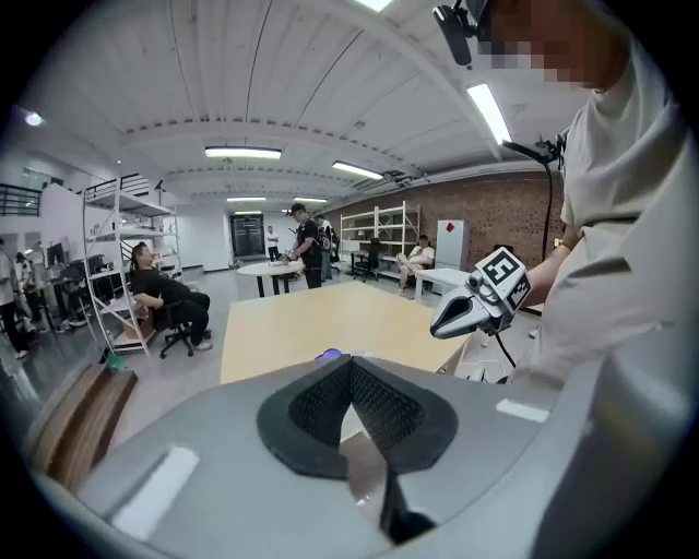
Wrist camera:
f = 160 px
Taking depth into account, what's the distance between the spot at (381, 319) and the spot at (357, 428), in cm?
Answer:
55.3
distance camera the spot at (423, 329)
Report lengths in cm.
Answer:
70.2
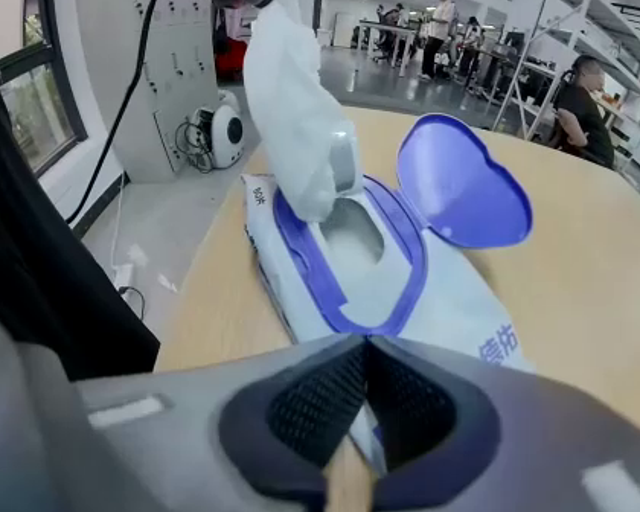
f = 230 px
Taking depth into account, what's the distance between the spot at (383, 107) and the spot at (358, 95), in cm?
Answer:
38.2
distance camera the spot at (358, 95)
Report lengths in cm.
Answer:
224.1
